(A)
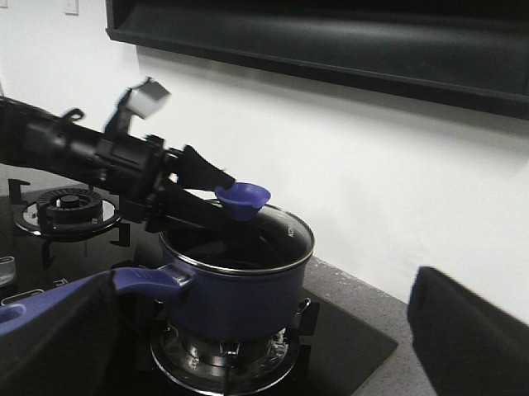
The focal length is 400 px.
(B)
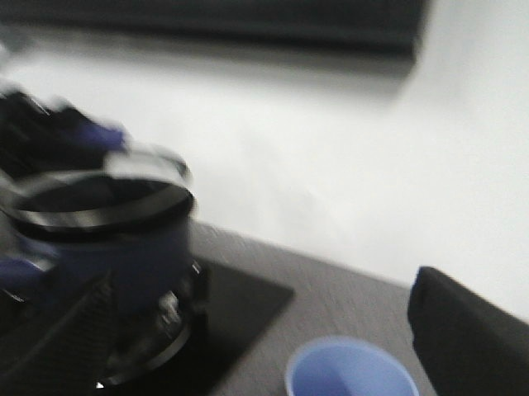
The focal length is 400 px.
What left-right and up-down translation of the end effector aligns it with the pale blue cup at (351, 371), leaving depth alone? right: 2.5 inches, down: 6.3 inches
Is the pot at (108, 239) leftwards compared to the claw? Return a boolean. true
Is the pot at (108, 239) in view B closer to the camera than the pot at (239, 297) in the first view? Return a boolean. true
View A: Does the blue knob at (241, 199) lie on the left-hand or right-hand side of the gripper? left
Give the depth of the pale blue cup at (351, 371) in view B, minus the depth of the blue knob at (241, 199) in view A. -5.0 inches
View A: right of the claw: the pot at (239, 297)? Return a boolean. false
